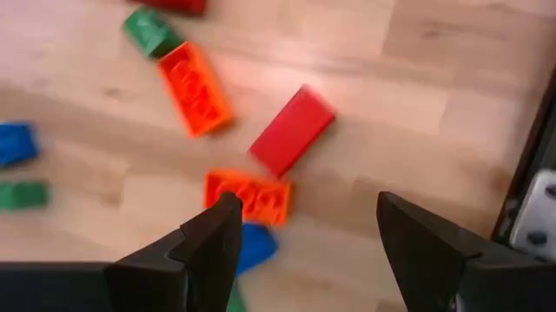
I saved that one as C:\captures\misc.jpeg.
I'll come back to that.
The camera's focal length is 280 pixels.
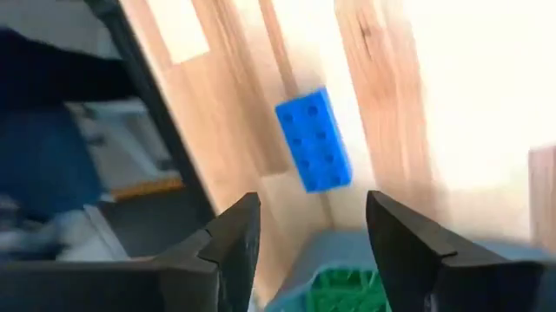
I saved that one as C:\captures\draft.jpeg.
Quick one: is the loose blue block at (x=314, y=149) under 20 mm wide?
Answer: no
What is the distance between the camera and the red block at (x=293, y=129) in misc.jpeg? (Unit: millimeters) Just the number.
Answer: 189
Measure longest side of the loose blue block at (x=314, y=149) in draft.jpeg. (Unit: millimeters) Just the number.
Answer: 66
